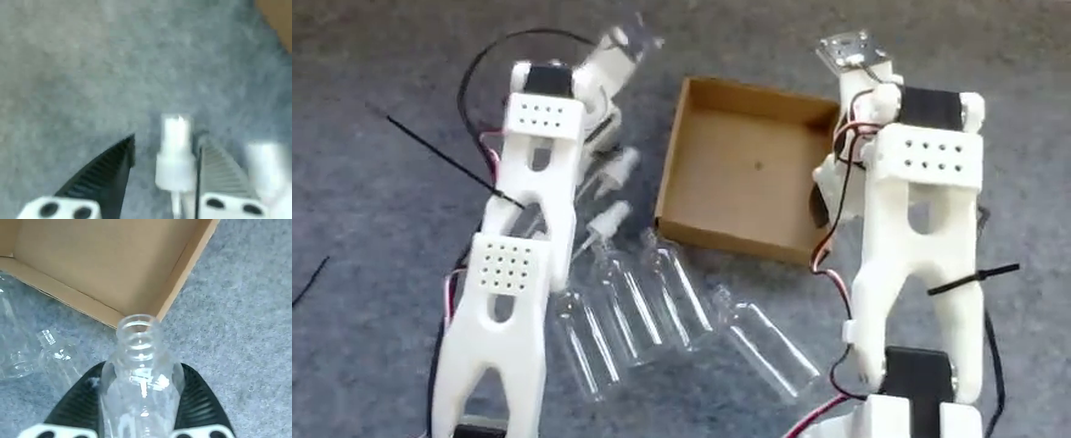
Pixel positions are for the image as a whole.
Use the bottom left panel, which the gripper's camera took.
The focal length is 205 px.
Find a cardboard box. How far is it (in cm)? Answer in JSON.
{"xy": [91, 260], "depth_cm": 19.4}
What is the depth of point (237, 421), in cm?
25.9
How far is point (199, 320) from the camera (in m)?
0.216
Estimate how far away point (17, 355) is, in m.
0.225
